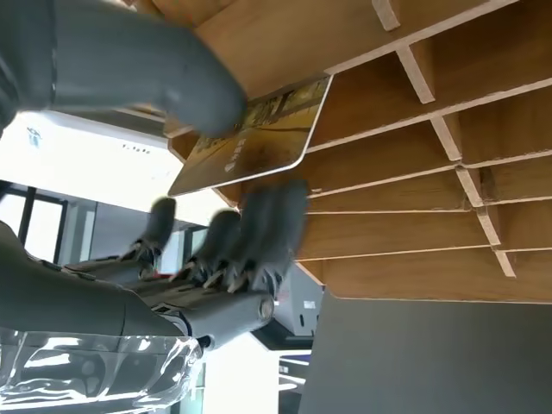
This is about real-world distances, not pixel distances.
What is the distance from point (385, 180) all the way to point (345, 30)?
0.187 feet

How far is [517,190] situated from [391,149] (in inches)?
1.73

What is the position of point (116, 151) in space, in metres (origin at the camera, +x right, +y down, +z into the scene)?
(-0.131, -0.046, 0.293)

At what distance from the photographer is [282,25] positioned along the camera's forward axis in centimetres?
13.0

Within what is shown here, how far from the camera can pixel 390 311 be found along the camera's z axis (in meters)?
0.301

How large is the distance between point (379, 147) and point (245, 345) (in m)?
3.819

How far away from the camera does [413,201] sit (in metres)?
0.156

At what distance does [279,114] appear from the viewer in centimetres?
11.5

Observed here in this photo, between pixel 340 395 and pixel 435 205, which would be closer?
pixel 435 205

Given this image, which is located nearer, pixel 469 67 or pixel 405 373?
pixel 469 67

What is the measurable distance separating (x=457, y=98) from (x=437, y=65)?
15 mm

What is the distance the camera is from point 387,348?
0.951 ft

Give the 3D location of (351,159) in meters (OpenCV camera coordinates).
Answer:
(0.030, -0.020, 0.156)

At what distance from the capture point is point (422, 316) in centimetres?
28.3

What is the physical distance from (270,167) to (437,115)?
0.054m

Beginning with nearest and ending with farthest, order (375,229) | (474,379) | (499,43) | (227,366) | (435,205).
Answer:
(499,43) < (435,205) < (375,229) < (474,379) < (227,366)

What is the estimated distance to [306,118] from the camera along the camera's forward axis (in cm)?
10.4

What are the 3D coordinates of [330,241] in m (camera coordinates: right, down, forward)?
(0.029, 0.018, 0.205)

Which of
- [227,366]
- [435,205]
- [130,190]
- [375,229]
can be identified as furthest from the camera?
[227,366]

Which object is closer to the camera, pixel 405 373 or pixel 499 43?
pixel 499 43

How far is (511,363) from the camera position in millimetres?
236

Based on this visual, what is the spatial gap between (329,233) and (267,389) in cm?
407.5

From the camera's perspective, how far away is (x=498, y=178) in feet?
0.461
